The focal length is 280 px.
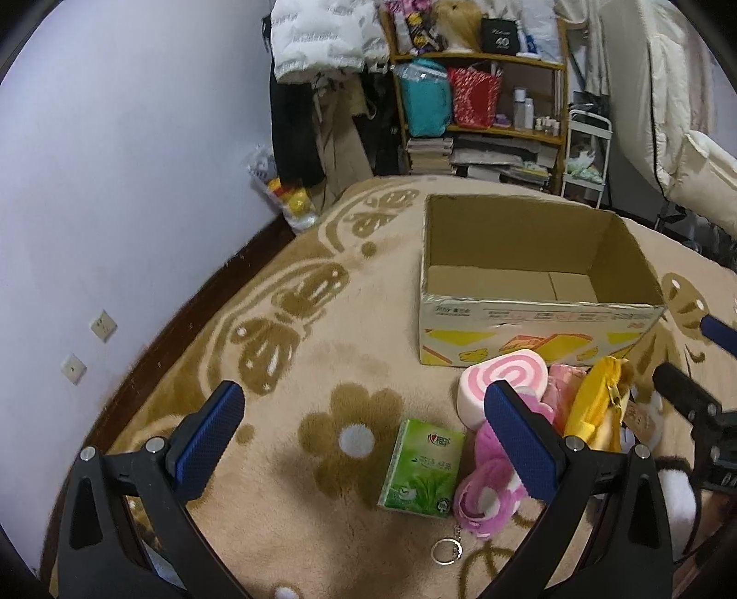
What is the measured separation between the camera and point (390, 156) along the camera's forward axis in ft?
3.744

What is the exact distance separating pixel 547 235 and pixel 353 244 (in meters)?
0.269

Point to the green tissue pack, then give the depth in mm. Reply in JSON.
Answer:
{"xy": [422, 466], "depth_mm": 180}

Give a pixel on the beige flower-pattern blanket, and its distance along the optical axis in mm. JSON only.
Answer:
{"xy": [323, 332], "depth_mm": 326}

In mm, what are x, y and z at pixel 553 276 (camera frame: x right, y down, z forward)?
(250, -32, 314)

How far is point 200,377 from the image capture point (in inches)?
12.22

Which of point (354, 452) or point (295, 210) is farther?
point (295, 210)

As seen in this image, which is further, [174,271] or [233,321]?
[174,271]

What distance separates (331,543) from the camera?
0.546 feet

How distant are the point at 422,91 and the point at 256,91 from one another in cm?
70.5

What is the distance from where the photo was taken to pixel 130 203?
2.227ft

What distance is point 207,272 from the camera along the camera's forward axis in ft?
3.504

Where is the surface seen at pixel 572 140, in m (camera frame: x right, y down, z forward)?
(0.895, -0.692, 0.829)

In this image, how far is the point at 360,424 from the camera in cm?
24.4

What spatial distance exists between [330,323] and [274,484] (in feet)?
0.629

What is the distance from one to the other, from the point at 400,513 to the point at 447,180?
611 millimetres

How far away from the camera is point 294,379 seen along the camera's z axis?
0.288 m

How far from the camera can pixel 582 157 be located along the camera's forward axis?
2.588ft
